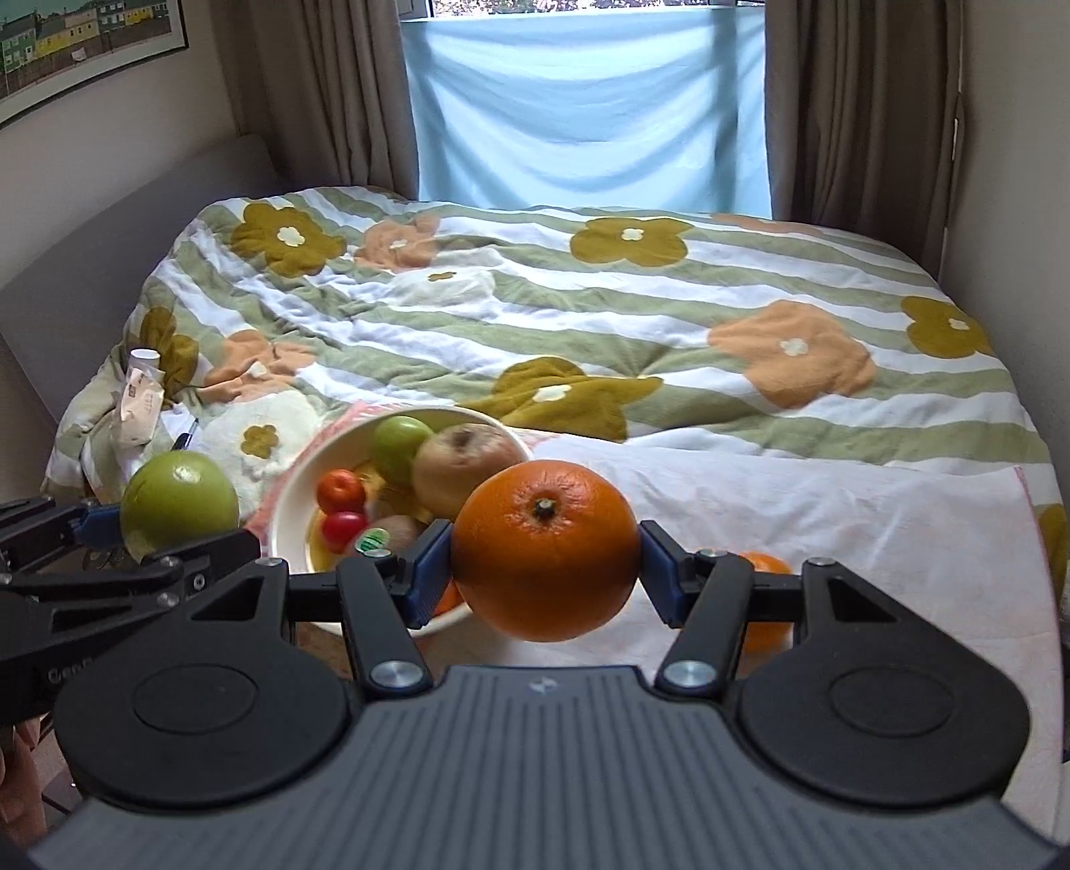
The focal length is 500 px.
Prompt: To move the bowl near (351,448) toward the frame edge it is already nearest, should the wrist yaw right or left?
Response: right

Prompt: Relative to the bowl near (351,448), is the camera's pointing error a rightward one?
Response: yes

